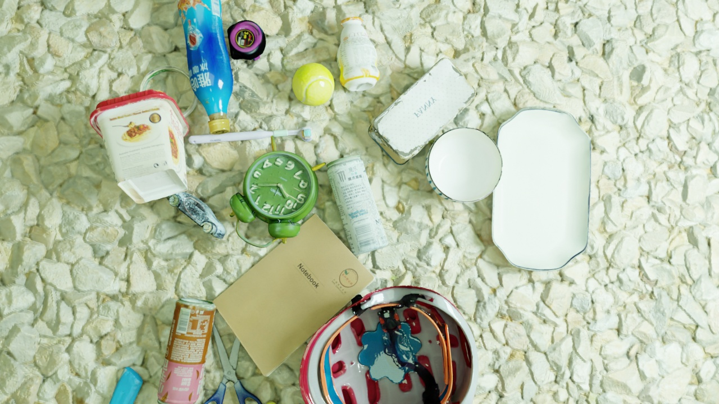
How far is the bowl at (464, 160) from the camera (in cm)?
80.7
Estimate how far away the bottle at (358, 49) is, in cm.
80.6
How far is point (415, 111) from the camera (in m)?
0.783
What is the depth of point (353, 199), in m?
0.760
